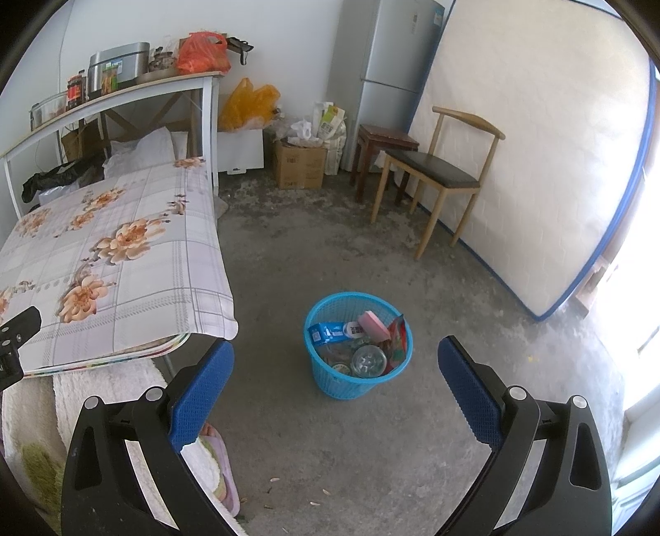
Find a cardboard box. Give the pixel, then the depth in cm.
(298, 163), 139 centimetres
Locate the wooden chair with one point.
(441, 173)
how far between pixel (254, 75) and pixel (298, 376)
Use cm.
Around 200 centimetres.
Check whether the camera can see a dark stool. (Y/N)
Y
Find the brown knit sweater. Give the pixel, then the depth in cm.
I don't see any brown knit sweater in this image.
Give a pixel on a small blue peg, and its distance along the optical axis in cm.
No small blue peg in view, so I can't say.
